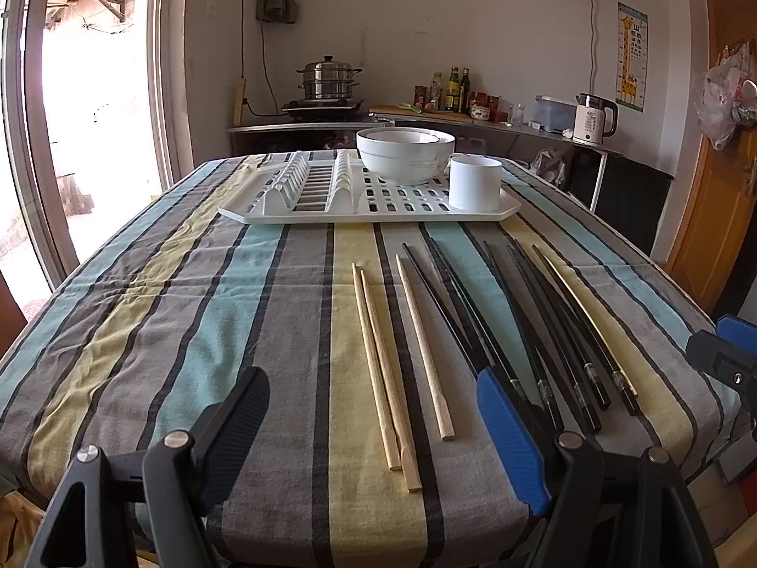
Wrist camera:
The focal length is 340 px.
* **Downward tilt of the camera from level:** 34°
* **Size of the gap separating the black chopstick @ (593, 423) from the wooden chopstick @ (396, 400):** 10.7cm
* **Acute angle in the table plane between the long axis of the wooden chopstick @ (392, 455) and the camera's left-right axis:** 81°
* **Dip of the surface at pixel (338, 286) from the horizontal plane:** 0°
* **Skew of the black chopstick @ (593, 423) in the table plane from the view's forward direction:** 3°
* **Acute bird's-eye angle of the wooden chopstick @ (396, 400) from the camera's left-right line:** 80°
